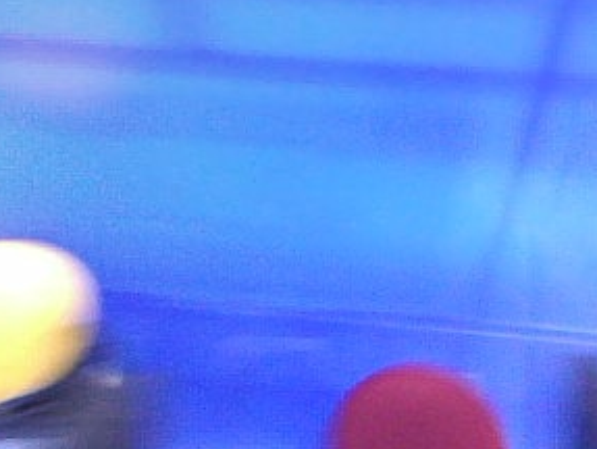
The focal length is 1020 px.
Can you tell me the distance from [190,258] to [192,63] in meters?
0.083

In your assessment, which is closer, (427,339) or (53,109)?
(53,109)

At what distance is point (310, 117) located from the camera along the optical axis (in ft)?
0.672

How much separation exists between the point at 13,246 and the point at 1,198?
25mm

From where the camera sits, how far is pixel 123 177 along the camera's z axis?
0.768 feet

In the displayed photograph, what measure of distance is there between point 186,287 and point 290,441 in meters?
0.053

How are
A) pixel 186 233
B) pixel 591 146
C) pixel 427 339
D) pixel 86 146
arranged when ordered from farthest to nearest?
pixel 427 339 > pixel 186 233 > pixel 86 146 > pixel 591 146

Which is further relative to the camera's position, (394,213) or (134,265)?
(134,265)

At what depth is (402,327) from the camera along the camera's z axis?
28.8 cm

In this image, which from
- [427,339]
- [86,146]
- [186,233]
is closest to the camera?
[86,146]

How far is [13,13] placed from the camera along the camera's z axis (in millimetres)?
188

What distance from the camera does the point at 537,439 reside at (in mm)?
290

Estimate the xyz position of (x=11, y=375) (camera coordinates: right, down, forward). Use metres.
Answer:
(-0.063, 0.033, 0.231)

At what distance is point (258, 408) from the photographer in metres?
0.297

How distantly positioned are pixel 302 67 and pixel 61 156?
0.221 ft

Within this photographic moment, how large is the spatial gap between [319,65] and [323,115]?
0.016 meters

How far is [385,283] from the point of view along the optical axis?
265 mm

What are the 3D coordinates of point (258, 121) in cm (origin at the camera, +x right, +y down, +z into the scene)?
(-0.8, -2.1, 20.8)

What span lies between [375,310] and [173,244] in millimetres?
59

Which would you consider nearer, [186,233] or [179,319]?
[186,233]

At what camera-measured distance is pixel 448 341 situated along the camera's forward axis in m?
0.291

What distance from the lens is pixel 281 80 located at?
0.640 feet

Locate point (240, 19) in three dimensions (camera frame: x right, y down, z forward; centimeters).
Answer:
(-1.0, -3.7, 18.1)
